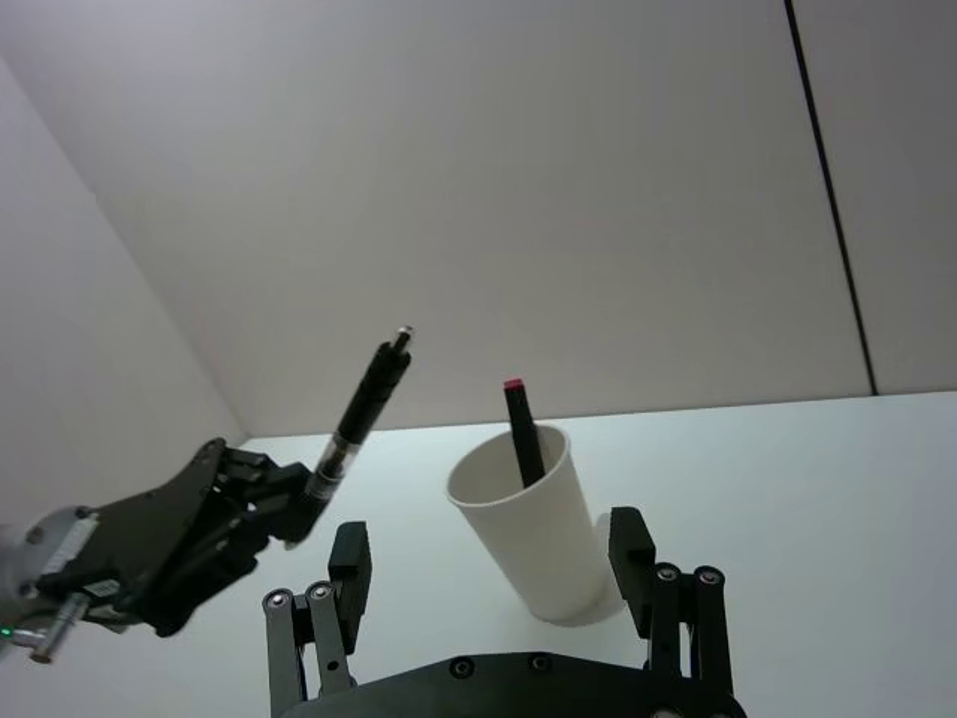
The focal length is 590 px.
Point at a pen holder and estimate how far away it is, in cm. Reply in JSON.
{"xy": [531, 524], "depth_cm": 36.1}
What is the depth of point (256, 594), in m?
0.60
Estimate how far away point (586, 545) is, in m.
0.39
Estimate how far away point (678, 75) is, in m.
0.43
